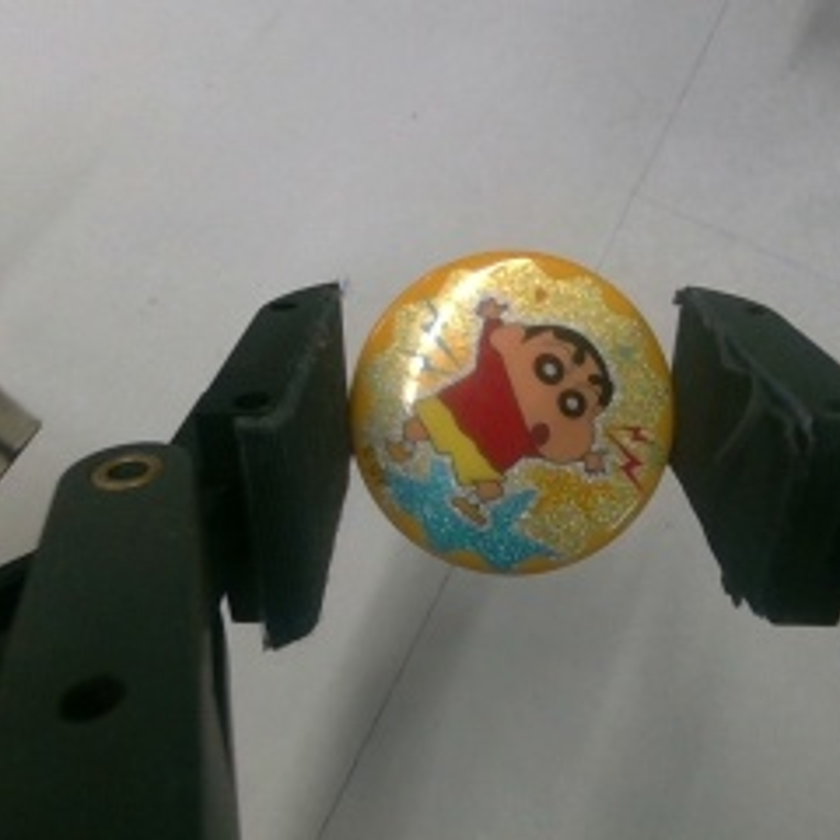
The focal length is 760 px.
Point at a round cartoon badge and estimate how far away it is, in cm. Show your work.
Location: (512, 404)
Endpoints: (351, 413), (670, 413)
Span in pixels = 670 - 351 = 319 px
Actual span ~ 4.0 cm
Distance from the camera = focal length * actual span / span in pixels = 760 * 4.0 / 319 = 9.5 cm
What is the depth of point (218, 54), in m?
0.20
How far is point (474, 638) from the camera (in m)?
0.15
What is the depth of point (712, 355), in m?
0.09
